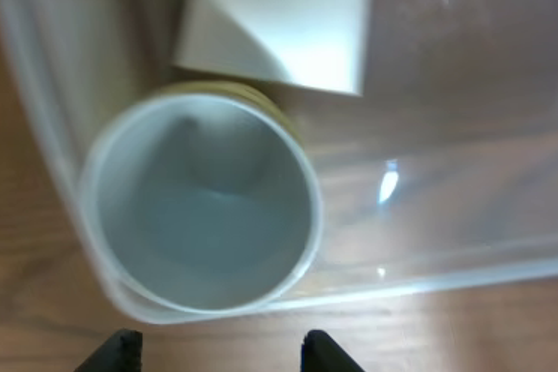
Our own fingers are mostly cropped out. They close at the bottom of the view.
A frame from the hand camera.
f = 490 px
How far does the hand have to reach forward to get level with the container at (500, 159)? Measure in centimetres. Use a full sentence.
The axial distance from the jaws to the container at (500, 159) is 15.9 cm.
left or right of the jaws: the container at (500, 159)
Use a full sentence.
The side of the gripper that the container at (500, 159) is on is the right.
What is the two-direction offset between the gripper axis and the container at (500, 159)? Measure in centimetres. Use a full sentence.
The sideways and vertical offset from the gripper's axis to the container at (500, 159) is 14.8 cm to the right and 2.4 cm down.
